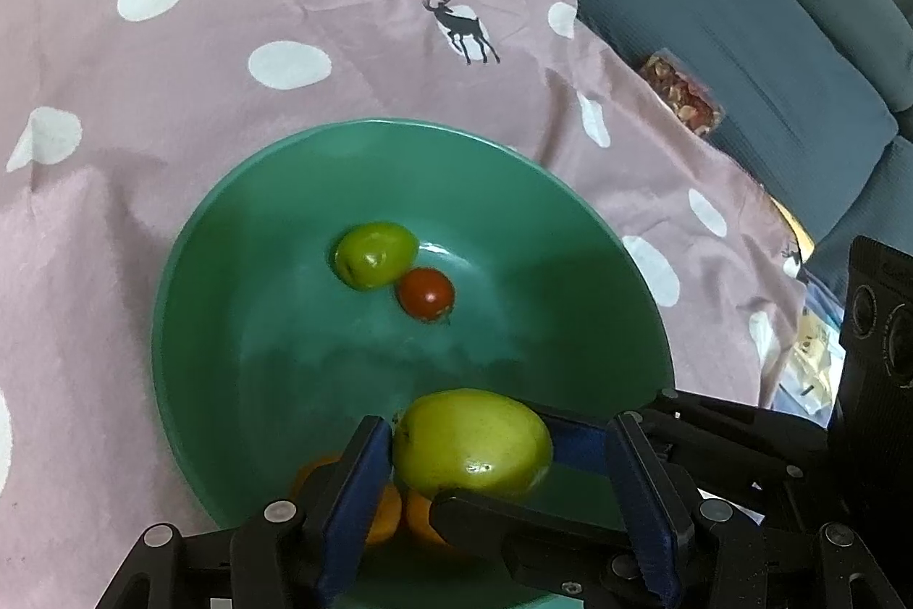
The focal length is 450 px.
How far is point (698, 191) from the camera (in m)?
0.52
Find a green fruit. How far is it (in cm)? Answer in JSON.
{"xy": [468, 439], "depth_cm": 10.7}
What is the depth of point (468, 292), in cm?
25.1
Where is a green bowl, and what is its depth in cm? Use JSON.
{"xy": [271, 360], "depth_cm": 18.6}
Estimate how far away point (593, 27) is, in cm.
52.0
